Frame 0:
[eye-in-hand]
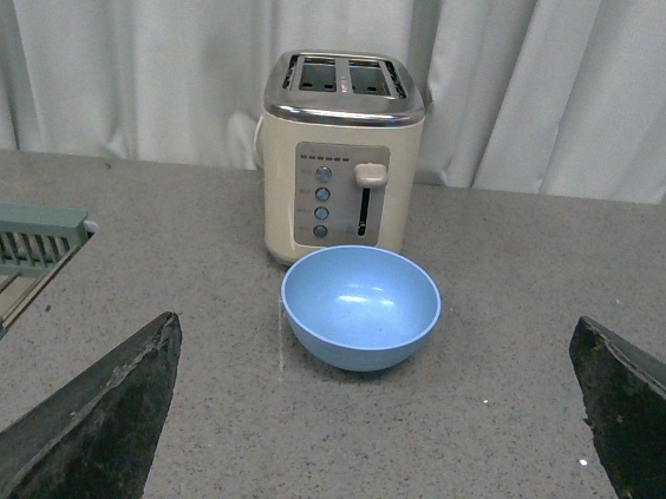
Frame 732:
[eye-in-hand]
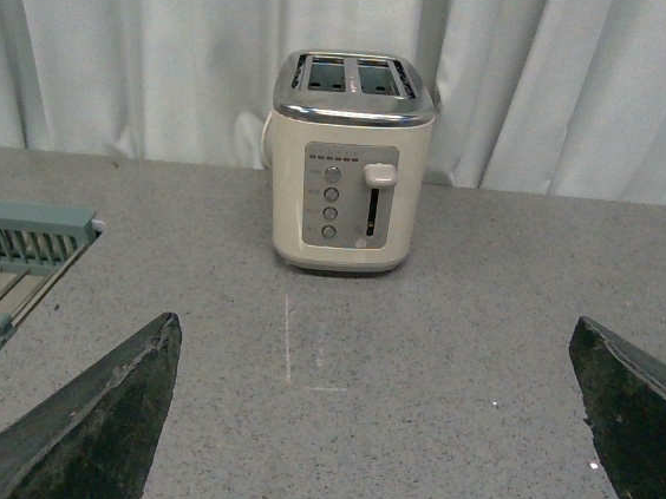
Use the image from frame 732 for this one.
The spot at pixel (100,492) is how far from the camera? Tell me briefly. 72 mm from the camera.
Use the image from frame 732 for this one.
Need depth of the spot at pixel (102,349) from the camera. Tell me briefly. Close to 403 mm.
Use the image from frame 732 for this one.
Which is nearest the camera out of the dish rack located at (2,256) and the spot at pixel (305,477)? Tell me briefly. The spot at pixel (305,477) is nearer the lens.
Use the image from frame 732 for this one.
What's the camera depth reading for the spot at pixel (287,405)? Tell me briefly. It's about 367 mm away.
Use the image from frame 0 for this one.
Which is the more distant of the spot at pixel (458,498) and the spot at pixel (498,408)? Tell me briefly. The spot at pixel (498,408).
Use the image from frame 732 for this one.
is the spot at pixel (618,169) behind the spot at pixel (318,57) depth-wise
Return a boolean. true
